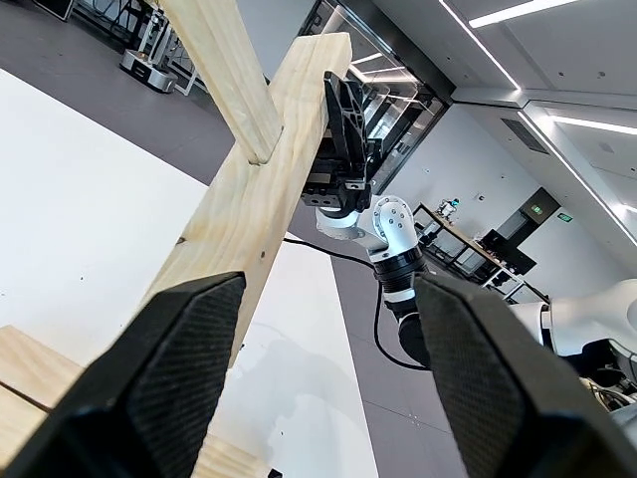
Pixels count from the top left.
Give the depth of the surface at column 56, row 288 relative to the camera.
about 27.1 centimetres
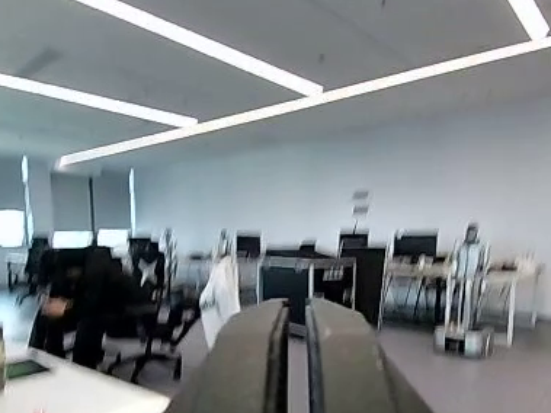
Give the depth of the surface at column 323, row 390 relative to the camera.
about 6.1 centimetres
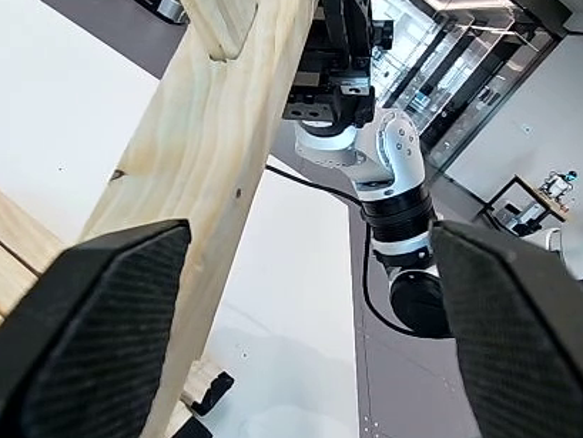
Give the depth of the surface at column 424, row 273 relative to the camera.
about 39.0 centimetres
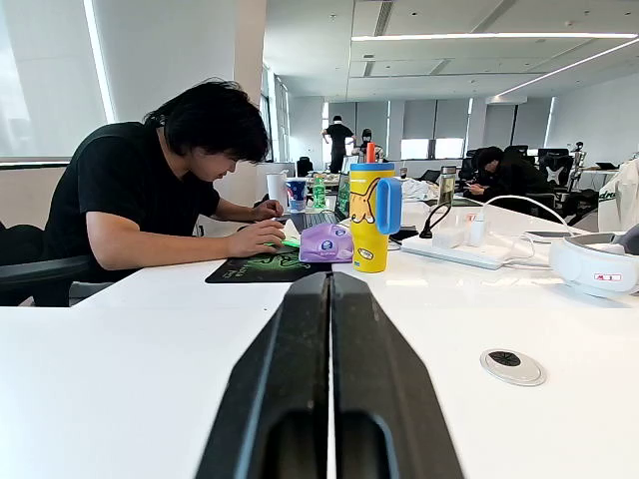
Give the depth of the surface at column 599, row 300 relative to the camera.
about 45.5 centimetres
